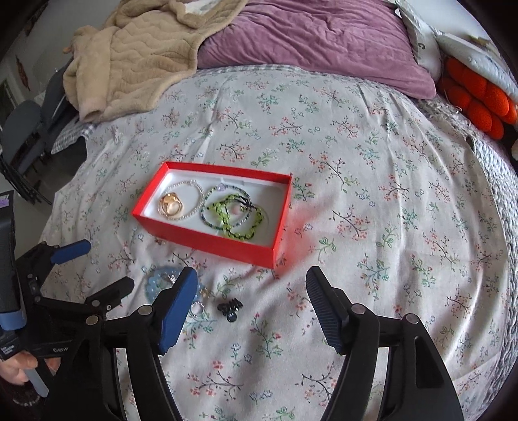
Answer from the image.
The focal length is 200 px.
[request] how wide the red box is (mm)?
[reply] 107 millimetres
